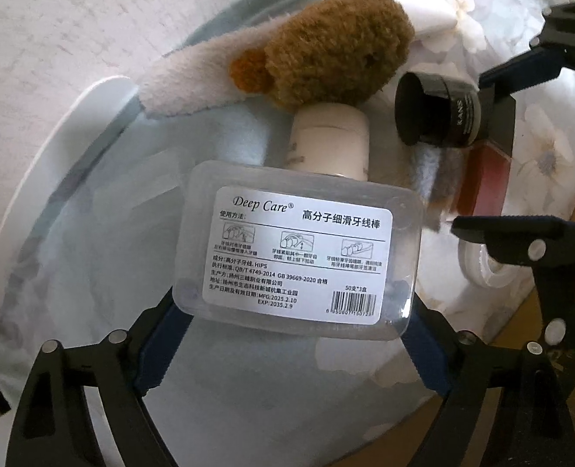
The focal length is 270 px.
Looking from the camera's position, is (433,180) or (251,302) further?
(433,180)

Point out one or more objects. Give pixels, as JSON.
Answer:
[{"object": "clear plastic floss box", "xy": [297, 249]}]

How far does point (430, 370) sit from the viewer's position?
69 millimetres

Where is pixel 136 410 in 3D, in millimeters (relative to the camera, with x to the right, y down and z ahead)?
(-37, 44, 47)

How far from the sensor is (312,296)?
0.080 m

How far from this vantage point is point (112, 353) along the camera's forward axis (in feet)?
0.210

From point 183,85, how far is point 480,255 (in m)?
0.219

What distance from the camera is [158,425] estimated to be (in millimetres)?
150

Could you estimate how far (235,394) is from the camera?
14.7cm

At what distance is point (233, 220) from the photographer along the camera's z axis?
8.2 cm

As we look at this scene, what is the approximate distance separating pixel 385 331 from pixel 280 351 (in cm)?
8.6

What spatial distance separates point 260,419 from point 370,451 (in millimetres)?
88

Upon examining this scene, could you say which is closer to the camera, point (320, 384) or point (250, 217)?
point (250, 217)

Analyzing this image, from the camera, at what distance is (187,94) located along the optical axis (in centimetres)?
14.4

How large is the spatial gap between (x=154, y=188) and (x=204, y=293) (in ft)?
0.335

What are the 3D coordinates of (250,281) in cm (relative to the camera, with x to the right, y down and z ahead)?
(-1.1, 1.5, 8.1)

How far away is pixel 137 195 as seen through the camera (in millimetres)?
152
